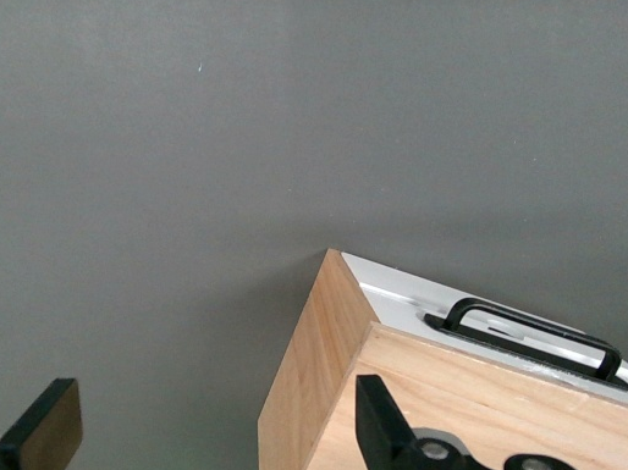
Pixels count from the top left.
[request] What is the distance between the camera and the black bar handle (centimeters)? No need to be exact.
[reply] 43 centimetres
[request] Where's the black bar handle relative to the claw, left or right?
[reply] right
